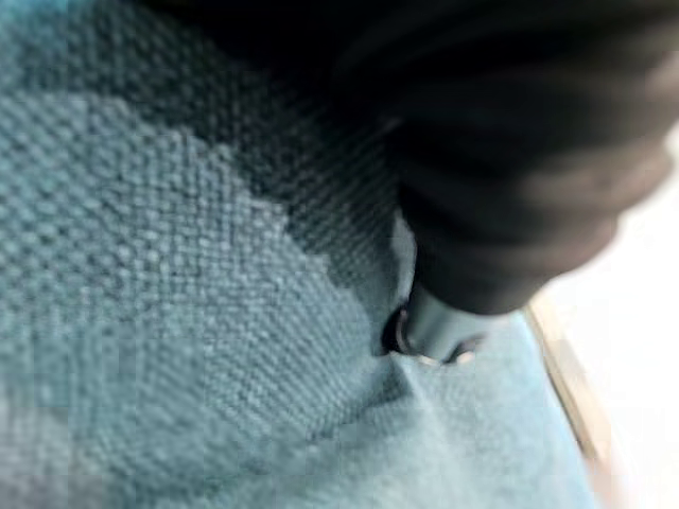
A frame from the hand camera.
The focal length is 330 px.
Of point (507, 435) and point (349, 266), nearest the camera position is point (349, 266).
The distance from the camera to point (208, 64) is 6.2 centimeters.
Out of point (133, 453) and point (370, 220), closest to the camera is point (133, 453).
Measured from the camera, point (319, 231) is 8.0 centimeters away.
